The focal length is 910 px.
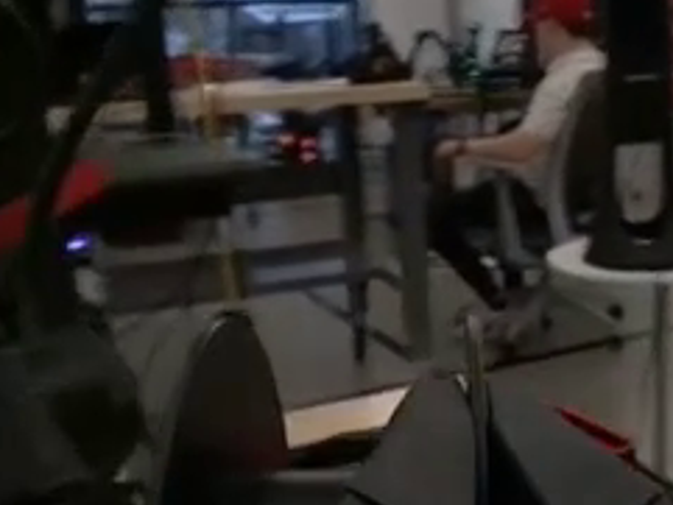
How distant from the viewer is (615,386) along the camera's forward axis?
2.806 metres

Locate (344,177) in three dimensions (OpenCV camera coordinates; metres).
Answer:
(0.037, -0.268, 3.245)

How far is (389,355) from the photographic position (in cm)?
315.8

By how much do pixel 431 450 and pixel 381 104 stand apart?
107.42 inches

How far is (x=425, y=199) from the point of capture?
311.6 cm

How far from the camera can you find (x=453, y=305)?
3.463 meters

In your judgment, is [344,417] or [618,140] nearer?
[344,417]

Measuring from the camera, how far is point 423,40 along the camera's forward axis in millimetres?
5426

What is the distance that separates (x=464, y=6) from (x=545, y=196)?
8.837 feet

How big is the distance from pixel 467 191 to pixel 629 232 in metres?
1.450

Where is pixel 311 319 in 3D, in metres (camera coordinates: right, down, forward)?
(-0.091, 0.266, 3.608)

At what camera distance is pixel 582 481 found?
7.5 centimetres

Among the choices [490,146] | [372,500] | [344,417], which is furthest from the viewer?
[490,146]

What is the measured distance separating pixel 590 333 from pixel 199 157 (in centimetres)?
252.8

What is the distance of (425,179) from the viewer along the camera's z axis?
303.6 centimetres

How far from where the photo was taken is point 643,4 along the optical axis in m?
1.732

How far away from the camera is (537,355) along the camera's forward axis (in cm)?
315.9

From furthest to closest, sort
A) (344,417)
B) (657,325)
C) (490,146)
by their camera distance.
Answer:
1. (490,146)
2. (657,325)
3. (344,417)

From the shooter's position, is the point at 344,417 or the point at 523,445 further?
the point at 344,417

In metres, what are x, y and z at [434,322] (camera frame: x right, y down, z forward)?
(0.360, 0.253, 3.273)

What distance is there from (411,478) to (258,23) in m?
5.511

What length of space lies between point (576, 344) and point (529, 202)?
1.811ft
